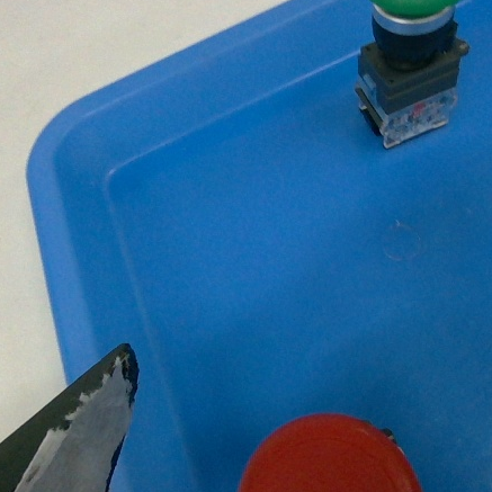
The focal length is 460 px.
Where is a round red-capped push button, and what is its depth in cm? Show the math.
Location: (328, 463)
Edges: (248, 464), (409, 464)
Size in the image = 409 - 248 = 161 px
Actual size ≈ 3.2 cm
Distance = focal length · actual size / size in the image = 460 · 3.2 / 161 = 9.1 cm
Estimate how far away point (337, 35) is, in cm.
22.6
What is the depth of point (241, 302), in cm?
19.0
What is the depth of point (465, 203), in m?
0.191
